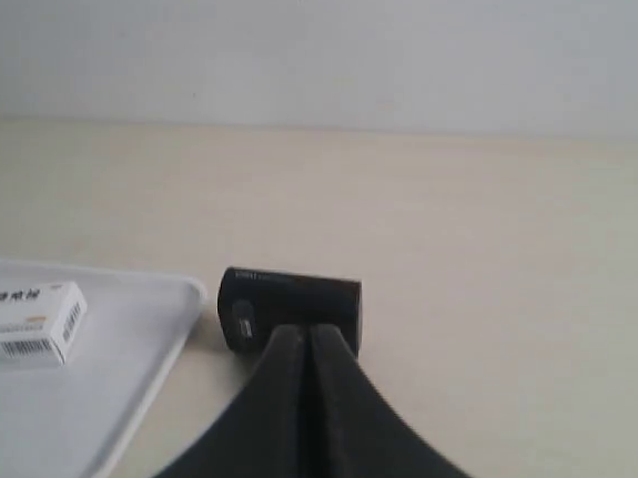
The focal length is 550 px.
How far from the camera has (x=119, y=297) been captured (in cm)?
45.4

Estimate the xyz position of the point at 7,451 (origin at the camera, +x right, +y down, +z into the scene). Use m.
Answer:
(-0.195, 0.133, 0.346)

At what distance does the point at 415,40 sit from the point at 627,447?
43.1 cm

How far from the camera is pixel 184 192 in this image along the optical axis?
0.59 m

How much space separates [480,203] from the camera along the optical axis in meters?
0.53

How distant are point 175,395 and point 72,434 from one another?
6.6 cm

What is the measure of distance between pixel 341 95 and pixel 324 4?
4.22 inches

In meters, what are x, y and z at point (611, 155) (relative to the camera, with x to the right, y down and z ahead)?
(0.306, -0.088, 0.583)

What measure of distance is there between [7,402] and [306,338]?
0.35 metres

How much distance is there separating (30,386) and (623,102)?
60.7 cm

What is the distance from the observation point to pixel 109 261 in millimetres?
498

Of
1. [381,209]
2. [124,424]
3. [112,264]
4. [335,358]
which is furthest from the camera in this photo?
[381,209]

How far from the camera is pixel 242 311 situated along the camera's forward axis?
0.36m

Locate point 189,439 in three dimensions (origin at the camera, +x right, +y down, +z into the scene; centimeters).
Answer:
(-8.0, 12.4, 34.4)

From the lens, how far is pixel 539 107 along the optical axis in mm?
604

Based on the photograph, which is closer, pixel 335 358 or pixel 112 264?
pixel 335 358

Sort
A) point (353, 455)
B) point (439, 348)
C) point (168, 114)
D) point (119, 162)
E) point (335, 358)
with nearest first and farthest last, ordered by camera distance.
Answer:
point (353, 455)
point (335, 358)
point (439, 348)
point (119, 162)
point (168, 114)

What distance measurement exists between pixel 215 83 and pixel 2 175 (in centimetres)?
27.7

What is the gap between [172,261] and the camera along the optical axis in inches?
19.38

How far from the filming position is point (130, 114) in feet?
2.44

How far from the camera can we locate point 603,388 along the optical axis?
1.166 feet

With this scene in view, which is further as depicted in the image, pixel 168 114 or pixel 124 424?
pixel 168 114

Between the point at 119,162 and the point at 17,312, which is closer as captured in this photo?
the point at 17,312
